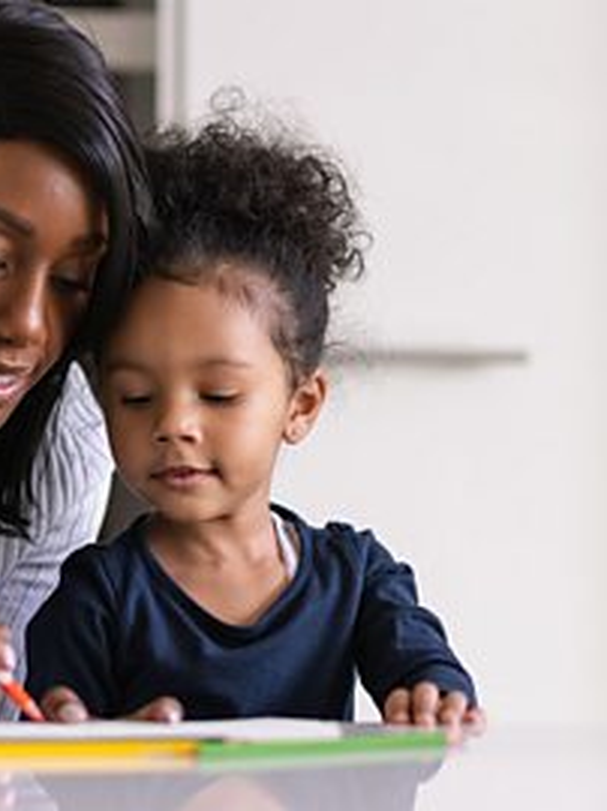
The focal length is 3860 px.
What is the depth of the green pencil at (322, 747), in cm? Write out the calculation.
Opposite edges: (195, 755), (447, 736)
Real span parallel to the image plane ~ 12.8 cm
Span in the image = sqrt((447 - 195)**2 + (755 - 736)**2) = 253 px
Distance from the camera = focal length * real span / span in the image = 3860 * 12.8 / 253 = 195.3 cm
